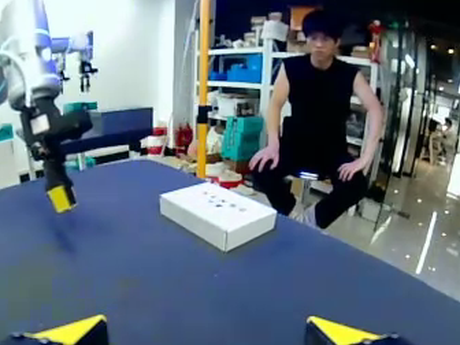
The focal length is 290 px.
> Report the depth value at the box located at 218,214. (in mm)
About 536 millimeters.
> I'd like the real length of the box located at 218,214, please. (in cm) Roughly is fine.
Best guess, 22 centimeters.
